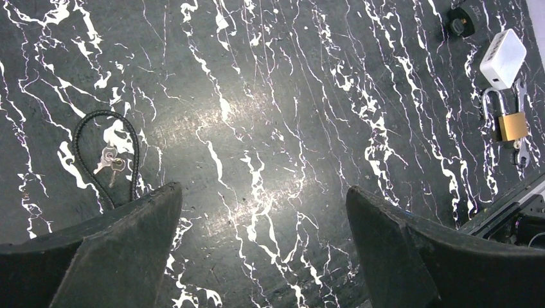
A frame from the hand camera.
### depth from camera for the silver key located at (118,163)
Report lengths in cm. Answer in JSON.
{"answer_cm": 30.2}

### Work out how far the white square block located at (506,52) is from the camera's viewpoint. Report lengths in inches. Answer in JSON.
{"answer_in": 20.8}

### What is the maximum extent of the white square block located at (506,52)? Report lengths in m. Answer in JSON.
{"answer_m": 0.110}

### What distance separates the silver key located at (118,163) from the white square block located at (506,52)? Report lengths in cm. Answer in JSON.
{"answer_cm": 69.4}

